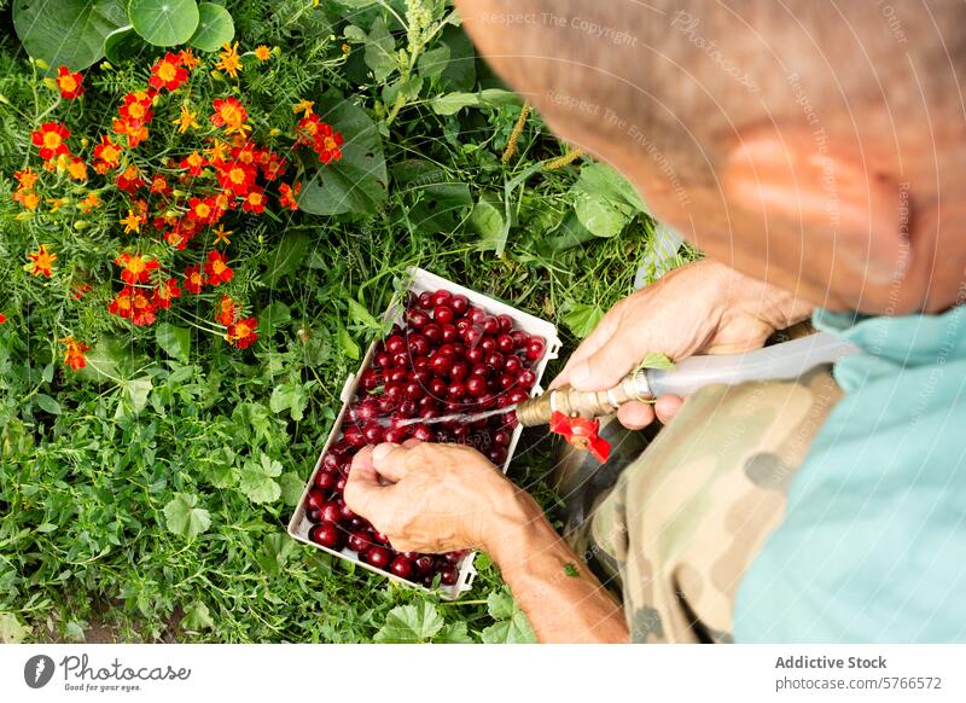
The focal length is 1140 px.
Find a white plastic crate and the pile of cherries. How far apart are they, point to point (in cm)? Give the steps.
White plastic crate: at (349, 394), depth ~ 96.6 cm
Pile of cherries: at (424, 389), depth ~ 95.8 cm
Gap in the image plane ~ 6.4 cm
Depth gap = 96.6 - 95.8 = 0.8 cm
Straight-line distance = sqrt(gap in the image plane**2 + depth gap**2) = sqrt(6.4**2 + 0.8**2) = 6.4 cm
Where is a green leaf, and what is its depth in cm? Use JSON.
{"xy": [350, 169], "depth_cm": 91.1}
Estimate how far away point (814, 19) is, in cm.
66.3
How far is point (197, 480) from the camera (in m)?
0.939
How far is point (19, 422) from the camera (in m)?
0.921
